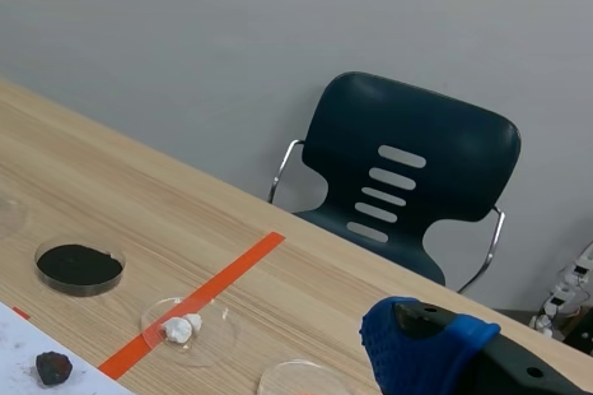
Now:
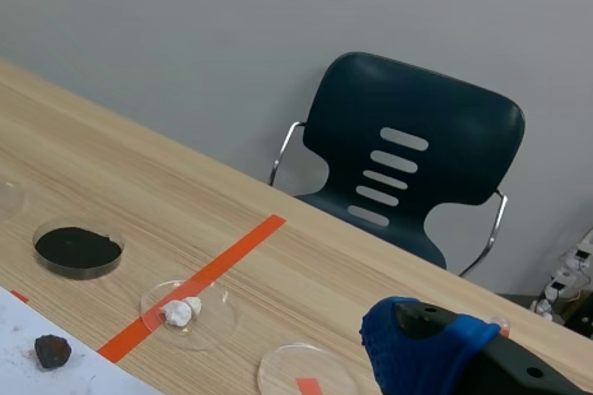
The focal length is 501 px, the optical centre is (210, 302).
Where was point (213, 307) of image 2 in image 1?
[213, 324]
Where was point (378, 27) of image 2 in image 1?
[375, 47]
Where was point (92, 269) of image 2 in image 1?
[93, 286]
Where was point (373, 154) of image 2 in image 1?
[371, 172]
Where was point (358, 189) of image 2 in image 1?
[357, 205]
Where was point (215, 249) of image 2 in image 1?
[215, 266]
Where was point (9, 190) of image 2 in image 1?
[12, 208]
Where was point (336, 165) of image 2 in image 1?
[335, 182]
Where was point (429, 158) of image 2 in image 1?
[427, 175]
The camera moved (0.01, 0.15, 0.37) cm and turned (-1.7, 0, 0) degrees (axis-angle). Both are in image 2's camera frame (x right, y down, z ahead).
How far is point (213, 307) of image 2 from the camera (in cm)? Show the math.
Same point in image 1: (213, 324)
Lens distortion: small
With the camera's turn undone = (213, 324) rotated by (1.7, 0, 0) degrees = (213, 309)
Disparity in y = 309 − 307 = 2 px, too small to triangulate
Depth ≈ 48.1 cm
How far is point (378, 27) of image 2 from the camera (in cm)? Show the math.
Same point in image 1: (375, 47)
Lens distortion: small
With the camera's turn undone = (375, 47) rotated by (1.7, 0, 0) degrees = (378, 28)
Disparity in y = 28 − 27 = 1 px, too small to triangulate
Depth ≈ 113.9 cm
